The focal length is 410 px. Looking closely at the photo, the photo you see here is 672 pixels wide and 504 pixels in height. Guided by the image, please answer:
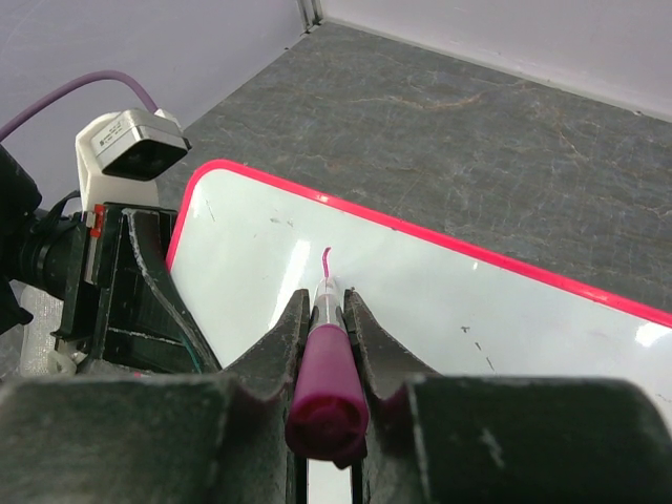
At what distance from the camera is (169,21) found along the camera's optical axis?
60.4 cm

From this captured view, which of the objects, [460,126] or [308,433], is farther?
[460,126]

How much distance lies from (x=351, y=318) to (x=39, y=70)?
1.994ft

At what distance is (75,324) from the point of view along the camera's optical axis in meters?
0.248

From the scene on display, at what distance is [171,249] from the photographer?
266 mm

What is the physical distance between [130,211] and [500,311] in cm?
21.8

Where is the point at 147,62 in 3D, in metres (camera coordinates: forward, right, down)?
(0.610, -0.281, -0.286)

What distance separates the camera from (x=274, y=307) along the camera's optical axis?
0.240 meters

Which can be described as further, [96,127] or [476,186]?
[476,186]

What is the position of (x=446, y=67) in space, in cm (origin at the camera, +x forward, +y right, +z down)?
(58.9, 16.2, -26.8)

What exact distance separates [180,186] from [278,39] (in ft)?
1.257

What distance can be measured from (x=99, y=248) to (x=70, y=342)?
0.196 ft

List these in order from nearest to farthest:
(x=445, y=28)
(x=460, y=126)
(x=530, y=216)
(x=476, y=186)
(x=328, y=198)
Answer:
(x=328, y=198)
(x=530, y=216)
(x=476, y=186)
(x=460, y=126)
(x=445, y=28)

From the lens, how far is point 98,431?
0.033 metres

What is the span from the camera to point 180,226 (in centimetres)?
26.4

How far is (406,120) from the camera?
54.4cm

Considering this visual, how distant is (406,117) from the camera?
547mm

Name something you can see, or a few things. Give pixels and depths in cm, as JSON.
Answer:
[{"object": "purple marker", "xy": [327, 395], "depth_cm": 6.9}]
